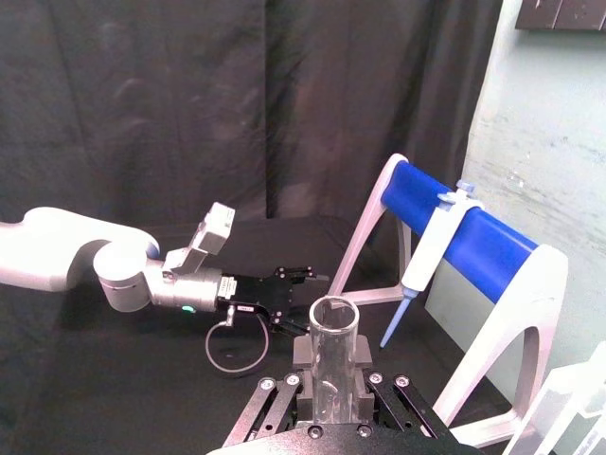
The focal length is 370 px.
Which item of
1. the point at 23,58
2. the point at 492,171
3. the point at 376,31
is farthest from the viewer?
the point at 492,171

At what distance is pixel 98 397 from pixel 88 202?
48.4 centimetres

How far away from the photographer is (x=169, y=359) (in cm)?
51.8

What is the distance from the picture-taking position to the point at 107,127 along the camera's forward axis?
0.737m

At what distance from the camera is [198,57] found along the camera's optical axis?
709 millimetres

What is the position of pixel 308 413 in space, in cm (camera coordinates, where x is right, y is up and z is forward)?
(0.2, -6.8, 13.6)

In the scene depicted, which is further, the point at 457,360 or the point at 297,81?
the point at 297,81

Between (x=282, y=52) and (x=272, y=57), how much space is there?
0.024 metres

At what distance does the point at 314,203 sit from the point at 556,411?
701mm

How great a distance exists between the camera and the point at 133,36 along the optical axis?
672 mm

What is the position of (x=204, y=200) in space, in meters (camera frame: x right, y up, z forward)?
(-0.225, 0.064, 0.856)

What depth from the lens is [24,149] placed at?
0.730 m

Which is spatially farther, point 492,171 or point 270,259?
point 492,171

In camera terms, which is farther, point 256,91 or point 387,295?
point 256,91

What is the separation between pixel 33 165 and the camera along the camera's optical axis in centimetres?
74.7

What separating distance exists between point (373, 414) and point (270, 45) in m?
0.766

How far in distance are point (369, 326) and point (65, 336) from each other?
1.521ft

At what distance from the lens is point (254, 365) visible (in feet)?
1.718

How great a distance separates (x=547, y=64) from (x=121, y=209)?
91.9 centimetres

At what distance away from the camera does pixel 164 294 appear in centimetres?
46.0

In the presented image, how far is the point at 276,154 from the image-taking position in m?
0.867

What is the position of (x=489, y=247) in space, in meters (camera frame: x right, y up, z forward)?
(0.191, -0.020, 0.380)

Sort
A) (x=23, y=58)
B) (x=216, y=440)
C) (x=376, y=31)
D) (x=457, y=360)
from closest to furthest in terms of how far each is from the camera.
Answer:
(x=216, y=440) → (x=457, y=360) → (x=23, y=58) → (x=376, y=31)
